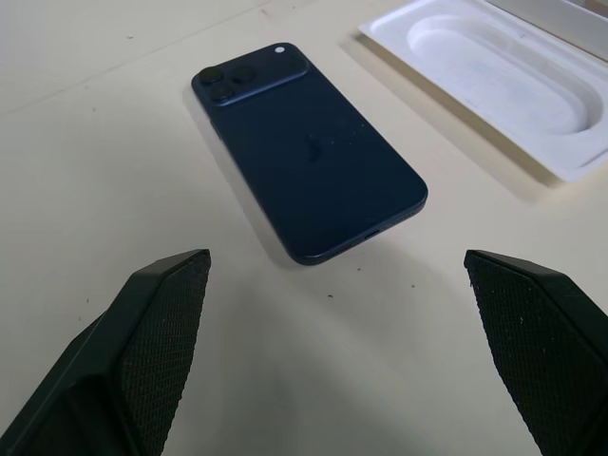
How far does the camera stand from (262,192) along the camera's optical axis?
0.179 meters

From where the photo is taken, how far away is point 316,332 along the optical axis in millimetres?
143

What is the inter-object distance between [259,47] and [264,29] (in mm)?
22

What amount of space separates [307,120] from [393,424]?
0.153m

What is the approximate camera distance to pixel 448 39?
244mm

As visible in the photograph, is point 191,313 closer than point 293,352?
Yes

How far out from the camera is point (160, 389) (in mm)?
69

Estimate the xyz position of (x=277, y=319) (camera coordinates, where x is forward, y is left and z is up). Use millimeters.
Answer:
(147, 11, -36)

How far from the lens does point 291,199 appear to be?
0.575 feet

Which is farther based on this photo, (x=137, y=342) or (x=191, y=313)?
(x=191, y=313)

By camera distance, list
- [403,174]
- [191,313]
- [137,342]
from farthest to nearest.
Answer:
[403,174] > [191,313] > [137,342]

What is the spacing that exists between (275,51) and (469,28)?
0.436ft

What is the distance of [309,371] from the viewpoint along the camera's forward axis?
13.3 cm

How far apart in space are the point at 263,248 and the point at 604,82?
0.712ft

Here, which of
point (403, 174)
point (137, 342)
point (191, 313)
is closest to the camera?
point (137, 342)

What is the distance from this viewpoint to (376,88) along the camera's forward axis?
0.738 feet

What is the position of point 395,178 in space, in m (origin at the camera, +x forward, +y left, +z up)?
(0.179, -0.043, 0.024)

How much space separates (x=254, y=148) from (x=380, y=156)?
0.214 feet

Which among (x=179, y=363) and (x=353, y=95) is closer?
(x=179, y=363)

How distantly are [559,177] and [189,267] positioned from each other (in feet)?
0.571

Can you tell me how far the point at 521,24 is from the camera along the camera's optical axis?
244 millimetres

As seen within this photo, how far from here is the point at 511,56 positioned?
0.758ft

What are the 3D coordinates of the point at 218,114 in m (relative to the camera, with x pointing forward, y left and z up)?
(0.213, 0.050, 0.065)
